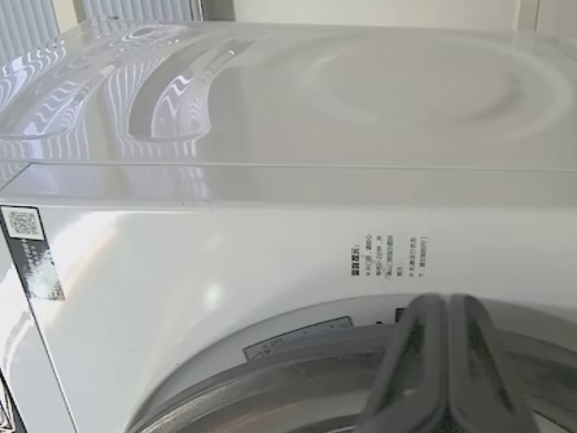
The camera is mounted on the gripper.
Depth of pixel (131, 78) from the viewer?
554mm

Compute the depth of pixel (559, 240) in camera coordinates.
341mm

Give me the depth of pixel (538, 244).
344mm

